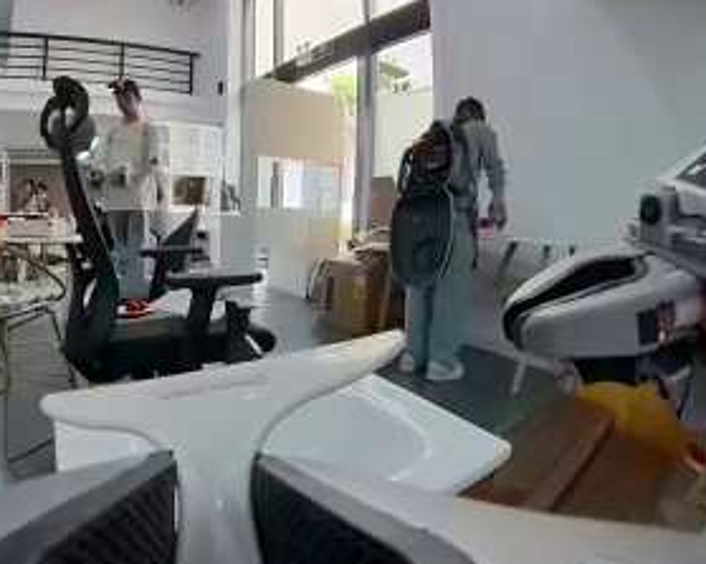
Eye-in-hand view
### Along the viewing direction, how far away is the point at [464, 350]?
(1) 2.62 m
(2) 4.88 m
1

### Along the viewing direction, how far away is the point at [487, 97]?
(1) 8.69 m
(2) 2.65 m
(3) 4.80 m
2

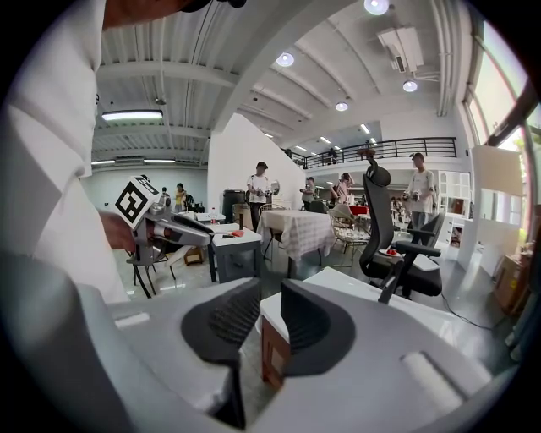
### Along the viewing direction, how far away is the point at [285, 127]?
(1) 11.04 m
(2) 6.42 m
2

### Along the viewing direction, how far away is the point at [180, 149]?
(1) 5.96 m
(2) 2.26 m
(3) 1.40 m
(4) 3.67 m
4

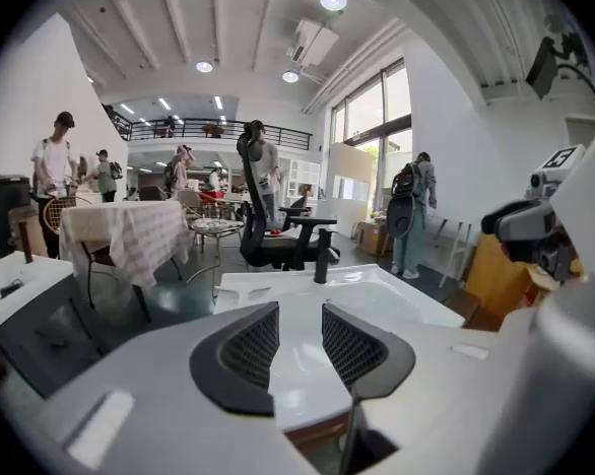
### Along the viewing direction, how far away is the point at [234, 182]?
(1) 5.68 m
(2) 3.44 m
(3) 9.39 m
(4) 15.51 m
1

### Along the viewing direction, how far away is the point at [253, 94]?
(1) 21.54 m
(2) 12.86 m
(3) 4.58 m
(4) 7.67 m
3

